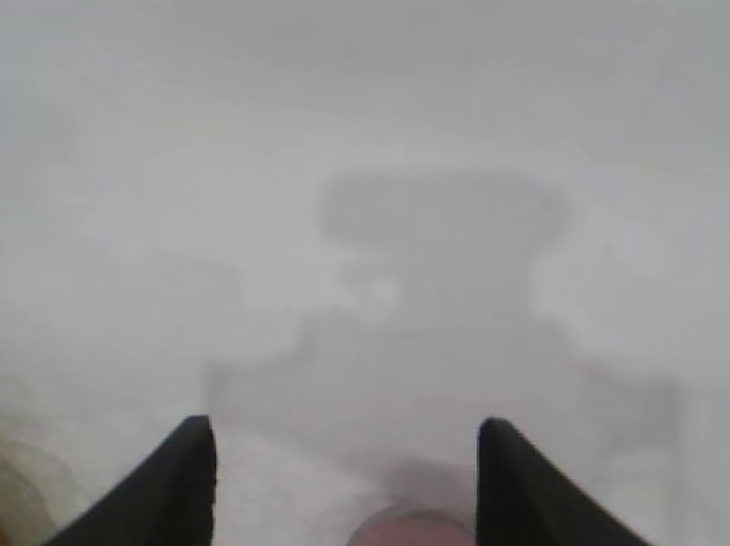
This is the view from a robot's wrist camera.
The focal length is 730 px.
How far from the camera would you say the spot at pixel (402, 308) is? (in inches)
That's 11.3 inches.
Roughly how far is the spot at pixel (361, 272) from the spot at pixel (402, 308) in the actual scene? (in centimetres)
Straight line: 2.2 centimetres.
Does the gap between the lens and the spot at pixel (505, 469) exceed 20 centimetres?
No.
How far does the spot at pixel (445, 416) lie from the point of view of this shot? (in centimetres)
The depth is 28.4 centimetres.
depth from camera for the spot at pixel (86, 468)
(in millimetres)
That's 301 millimetres.
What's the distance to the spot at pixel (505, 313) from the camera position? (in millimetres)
Roughly 282 millimetres from the viewpoint.
